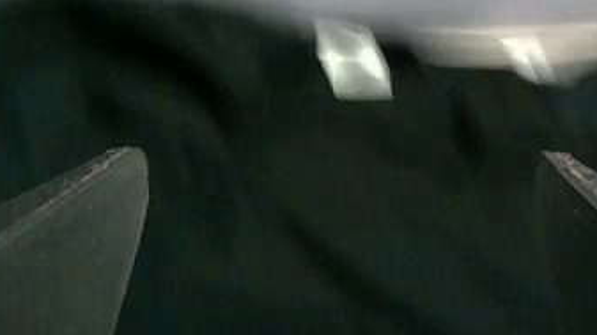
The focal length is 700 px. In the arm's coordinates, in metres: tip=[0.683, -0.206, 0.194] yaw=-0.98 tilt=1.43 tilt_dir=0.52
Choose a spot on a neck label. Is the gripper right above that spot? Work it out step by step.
Neck label: at (355, 62)
Spot straight below the gripper: (170, 313)
Error right in the image ≈ 0.073 m
Error up in the image ≈ 0.130 m
Image right, in the arm's axes = (cos(yaw), sin(yaw)) = (cos(-0.98), sin(-0.98)) = (0.557, -0.830)
Image up, in the arm's axes = (-sin(yaw), cos(yaw)) = (0.830, 0.557)
Move = error right · image right + error up · image up = 0.073 · (0.557, -0.830) + 0.130 · (0.830, 0.557) = (0.149, 0.012) m
Goal = tip + move = (0.683, -0.206) + (0.149, 0.012) = (0.832, -0.194) m
Length of the move = √(0.149² + 0.012²) = 0.149 m
Lined up (within 0.02 m)? 0.149 ≥ 0.02, so no
